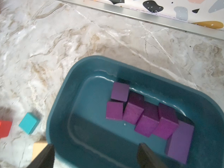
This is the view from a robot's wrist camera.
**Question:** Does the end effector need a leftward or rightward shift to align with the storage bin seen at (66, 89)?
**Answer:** Hmm, left.

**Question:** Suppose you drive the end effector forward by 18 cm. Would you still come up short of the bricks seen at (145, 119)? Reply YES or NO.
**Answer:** NO.

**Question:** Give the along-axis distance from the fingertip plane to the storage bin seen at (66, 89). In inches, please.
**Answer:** The storage bin seen at (66, 89) is 4.5 in ahead.

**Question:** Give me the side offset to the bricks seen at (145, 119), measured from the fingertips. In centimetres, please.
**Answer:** Should be 8.4 cm to the right.

